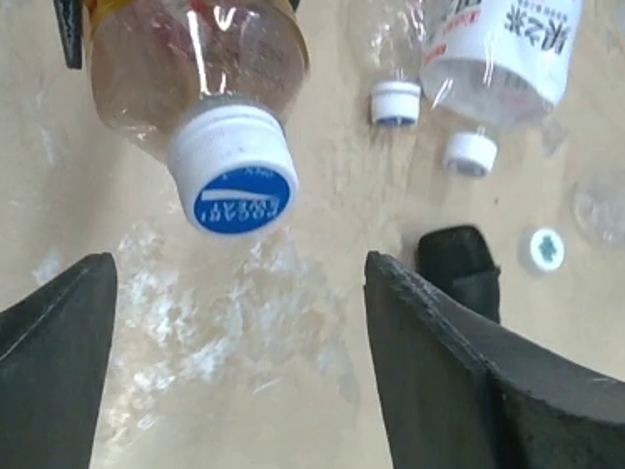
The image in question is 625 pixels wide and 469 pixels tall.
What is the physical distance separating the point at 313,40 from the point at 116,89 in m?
0.28

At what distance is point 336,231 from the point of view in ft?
1.38

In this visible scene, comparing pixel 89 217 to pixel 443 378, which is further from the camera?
pixel 89 217

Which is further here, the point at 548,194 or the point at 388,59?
the point at 548,194

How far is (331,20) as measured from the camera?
44.1 centimetres

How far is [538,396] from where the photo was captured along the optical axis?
0.237 feet

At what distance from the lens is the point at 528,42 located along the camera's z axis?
41.0cm

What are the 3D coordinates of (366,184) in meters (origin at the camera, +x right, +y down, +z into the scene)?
(0.035, -0.033, 0.434)

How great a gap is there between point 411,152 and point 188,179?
315mm

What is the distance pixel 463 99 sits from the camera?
0.44 meters

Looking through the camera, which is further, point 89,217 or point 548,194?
point 548,194

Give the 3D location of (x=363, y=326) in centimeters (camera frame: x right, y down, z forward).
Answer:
(3.1, 5.6, 41.8)

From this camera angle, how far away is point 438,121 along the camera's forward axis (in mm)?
463

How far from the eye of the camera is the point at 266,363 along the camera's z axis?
39.0 centimetres

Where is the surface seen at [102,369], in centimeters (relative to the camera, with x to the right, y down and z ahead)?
(-4.3, 2.8, 13.2)

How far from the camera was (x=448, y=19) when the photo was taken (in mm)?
420

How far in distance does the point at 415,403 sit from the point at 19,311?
0.07 m

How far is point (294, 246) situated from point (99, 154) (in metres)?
0.13

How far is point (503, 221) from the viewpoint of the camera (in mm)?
473

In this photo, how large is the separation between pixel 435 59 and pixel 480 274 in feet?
0.45

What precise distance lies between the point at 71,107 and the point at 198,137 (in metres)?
0.24

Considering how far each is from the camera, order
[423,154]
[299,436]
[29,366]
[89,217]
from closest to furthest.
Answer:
1. [29,366]
2. [89,217]
3. [299,436]
4. [423,154]

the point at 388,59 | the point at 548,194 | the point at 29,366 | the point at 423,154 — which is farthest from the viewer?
the point at 548,194
